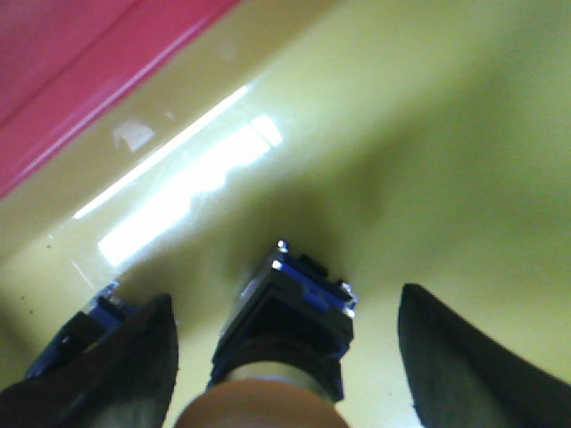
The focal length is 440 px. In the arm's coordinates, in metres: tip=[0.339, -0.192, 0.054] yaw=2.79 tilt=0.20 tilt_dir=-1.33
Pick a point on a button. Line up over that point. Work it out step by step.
Button: at (298, 308)
Where the gripper would land: (293, 324)
Offset right in the picture ≈ 0.000 m
Offset up in the picture ≈ 0.002 m
Picture right, in the arm's axes = (cos(yaw), sin(yaw)) = (cos(2.79), sin(2.79)) = (-0.939, 0.344)
Picture up, in the arm's axes = (-sin(yaw), cos(yaw)) = (-0.344, -0.939)
Move = offset right * picture right + offset up * picture up = 0.000 * (-0.939, 0.344) + 0.002 * (-0.344, -0.939) = (-0.001, -0.002) m
Goal = tip + move = (0.339, -0.192) + (-0.001, -0.002) = (0.338, -0.194) m
Length of the move = sqrt((-0.001)^2 + (-0.002)^2) = 0.002 m
Lined up before the move (within 0.02 m)? 0.002 < 0.02, so yes
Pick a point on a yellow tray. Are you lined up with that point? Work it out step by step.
Yellow tray: at (428, 160)
Where the gripper would land: (293, 324)
Offset right in the picture ≈ 0.040 m
Offset up in the picture ≈ 0.038 m
Picture right, in the arm's axes = (cos(yaw), sin(yaw)) = (cos(2.79), sin(2.79)) = (-0.939, 0.344)
Picture up, in the arm's axes = (-sin(yaw), cos(yaw)) = (-0.344, -0.939)
Move = offset right * picture right + offset up * picture up = 0.040 * (-0.939, 0.344) + 0.038 * (-0.344, -0.939) = (-0.051, -0.022) m
Goal = tip + move = (0.339, -0.192) + (-0.051, -0.022) = (0.288, -0.214) m
Length of the move = sqrt((-0.051)^2 + (-0.022)^2) = 0.056 m
Lined up (within 0.02 m)? 0.056 >= 0.02, so no
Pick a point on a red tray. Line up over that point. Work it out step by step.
Red tray: at (62, 72)
Where the gripper would land: (293, 324)
Offset right in the picture ≈ -0.076 m
Offset up in the picture ≈ 0.070 m
Picture right, in the arm's axes = (cos(yaw), sin(yaw)) = (cos(2.79), sin(2.79)) = (-0.939, 0.344)
Picture up, in the arm's axes = (-sin(yaw), cos(yaw)) = (-0.344, -0.939)
Move = offset right * picture right + offset up * picture up = -0.076 * (-0.939, 0.344) + 0.070 * (-0.344, -0.939) = (0.047, -0.092) m
Goal = tip + move = (0.339, -0.192) + (0.047, -0.092) = (0.386, -0.284) m
Length of the move = sqrt(0.047^2 + (-0.092)^2) = 0.103 m
Lined up before the move (within 0.02 m)? 0.103 >= 0.02, so no
